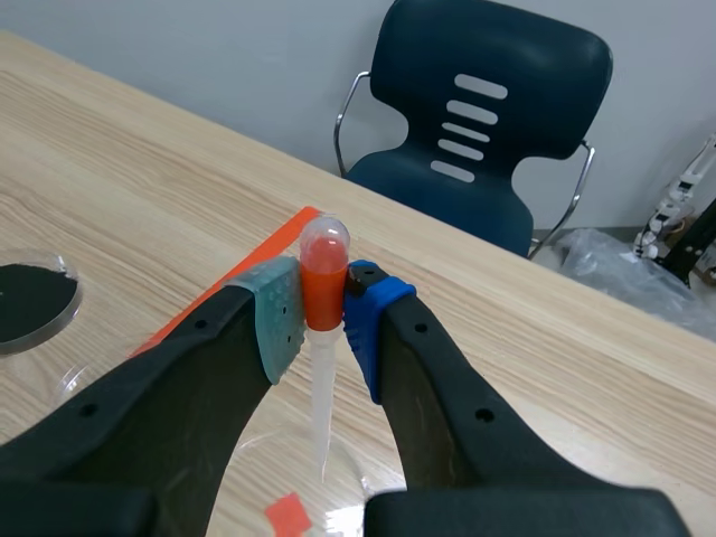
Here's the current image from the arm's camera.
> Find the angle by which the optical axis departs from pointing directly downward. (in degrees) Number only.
45
